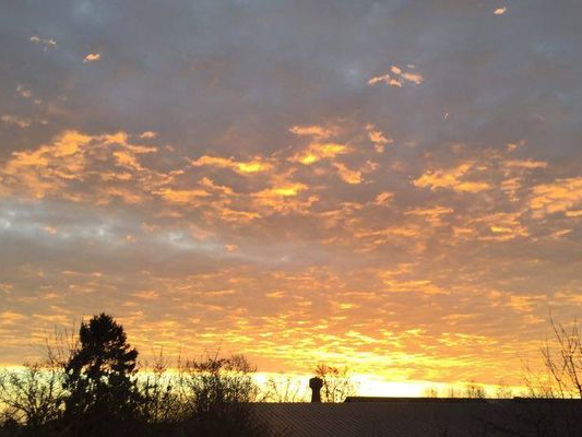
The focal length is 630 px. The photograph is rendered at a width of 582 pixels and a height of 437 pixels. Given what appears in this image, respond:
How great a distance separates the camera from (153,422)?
28.1 metres

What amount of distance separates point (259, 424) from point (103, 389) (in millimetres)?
9898

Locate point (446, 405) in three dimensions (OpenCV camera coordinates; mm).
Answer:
(10604, 12817, 42915)

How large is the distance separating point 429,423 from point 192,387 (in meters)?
15.3

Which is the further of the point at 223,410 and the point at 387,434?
the point at 387,434

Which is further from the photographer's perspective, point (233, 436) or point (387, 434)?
point (387, 434)

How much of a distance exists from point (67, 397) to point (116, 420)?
8662mm

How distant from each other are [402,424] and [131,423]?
18.6 meters

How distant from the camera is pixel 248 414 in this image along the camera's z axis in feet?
106

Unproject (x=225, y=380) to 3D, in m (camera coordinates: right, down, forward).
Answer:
(-4.67, 11.58, 45.15)

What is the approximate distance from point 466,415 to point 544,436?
27145 millimetres

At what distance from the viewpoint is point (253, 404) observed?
3934 centimetres

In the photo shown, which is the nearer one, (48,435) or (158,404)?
(48,435)

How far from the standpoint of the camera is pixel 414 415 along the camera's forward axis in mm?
40788

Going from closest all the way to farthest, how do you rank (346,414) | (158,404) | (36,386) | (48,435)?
1. (48,435)
2. (158,404)
3. (346,414)
4. (36,386)

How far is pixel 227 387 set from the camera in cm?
4248

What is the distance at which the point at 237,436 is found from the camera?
28765 mm

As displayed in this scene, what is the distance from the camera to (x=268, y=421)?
3707 centimetres

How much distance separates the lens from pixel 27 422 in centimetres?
4024

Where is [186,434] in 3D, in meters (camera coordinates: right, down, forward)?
(-4.61, 9.51, 27.91)

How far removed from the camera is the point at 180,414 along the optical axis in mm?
35966

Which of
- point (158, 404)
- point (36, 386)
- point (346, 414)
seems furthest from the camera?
point (36, 386)

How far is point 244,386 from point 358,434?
12.0 meters
